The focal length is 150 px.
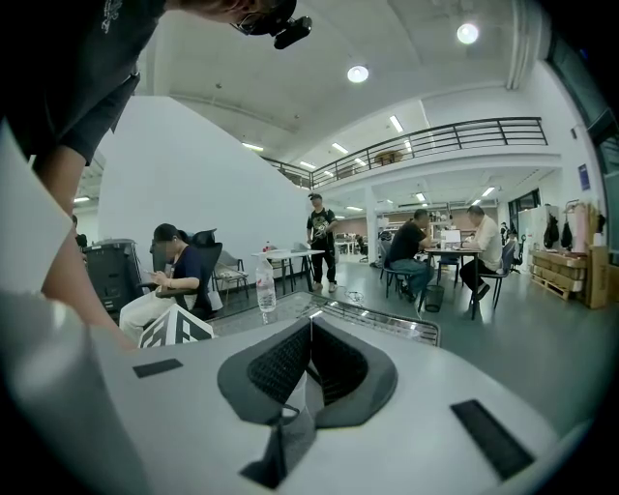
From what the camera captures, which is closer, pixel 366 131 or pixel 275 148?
pixel 366 131

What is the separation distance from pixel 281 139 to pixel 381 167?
4.758 m

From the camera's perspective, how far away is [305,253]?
155.3cm

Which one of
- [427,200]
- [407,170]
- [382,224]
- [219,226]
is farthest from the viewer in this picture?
[427,200]

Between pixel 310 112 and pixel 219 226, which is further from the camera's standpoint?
pixel 310 112

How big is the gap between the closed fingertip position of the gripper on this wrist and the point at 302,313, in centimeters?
43.5

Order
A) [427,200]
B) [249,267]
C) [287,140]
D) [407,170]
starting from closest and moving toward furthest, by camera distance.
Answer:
[249,267] → [407,170] → [427,200] → [287,140]

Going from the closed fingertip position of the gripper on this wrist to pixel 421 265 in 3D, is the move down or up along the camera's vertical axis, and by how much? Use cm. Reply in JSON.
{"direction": "down", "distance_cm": 16.2}

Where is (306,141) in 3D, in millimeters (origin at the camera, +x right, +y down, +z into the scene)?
(-225, -4407, 5326)

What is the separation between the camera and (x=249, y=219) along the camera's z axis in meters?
2.414

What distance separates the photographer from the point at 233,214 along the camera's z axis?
7.232ft

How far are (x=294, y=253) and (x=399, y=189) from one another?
4135 millimetres

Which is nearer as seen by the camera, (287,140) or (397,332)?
(397,332)

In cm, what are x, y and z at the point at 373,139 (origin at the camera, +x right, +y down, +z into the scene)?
(274.9, -475.9, 532.8)

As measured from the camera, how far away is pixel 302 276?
10.331ft

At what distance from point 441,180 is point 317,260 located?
3905 mm

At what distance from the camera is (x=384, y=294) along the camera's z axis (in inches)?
79.28

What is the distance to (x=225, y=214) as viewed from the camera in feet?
6.941

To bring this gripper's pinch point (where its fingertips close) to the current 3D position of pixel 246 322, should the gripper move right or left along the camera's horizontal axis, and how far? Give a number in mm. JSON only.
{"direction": "left", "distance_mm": 222}

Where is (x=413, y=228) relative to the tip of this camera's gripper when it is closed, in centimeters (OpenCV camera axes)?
(124.9, -28.1, 146.3)

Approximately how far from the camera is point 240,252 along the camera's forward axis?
2.295 m

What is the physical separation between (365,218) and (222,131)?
6947mm

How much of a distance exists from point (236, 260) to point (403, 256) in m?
2.466

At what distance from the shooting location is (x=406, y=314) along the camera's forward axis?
140.1 cm

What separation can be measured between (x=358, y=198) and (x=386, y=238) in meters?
2.125

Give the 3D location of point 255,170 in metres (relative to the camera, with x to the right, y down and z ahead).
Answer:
(-1.046, -1.442, 2.472)

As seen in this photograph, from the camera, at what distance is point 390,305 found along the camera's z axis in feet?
5.430
